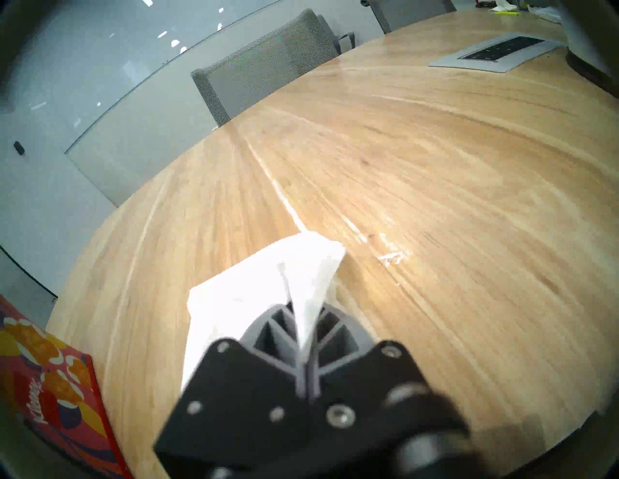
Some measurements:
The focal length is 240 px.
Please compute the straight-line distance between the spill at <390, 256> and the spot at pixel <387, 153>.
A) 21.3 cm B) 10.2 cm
B
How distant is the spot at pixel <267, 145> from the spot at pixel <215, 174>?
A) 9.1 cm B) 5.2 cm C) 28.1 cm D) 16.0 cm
A
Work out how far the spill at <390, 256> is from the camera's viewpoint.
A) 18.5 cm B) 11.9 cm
B
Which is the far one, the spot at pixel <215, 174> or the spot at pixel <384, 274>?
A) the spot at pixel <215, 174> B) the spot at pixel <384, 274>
A
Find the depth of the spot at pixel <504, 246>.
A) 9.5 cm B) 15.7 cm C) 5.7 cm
A
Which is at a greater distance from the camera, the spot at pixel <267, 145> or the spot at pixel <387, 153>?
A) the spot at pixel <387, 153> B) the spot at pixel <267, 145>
B
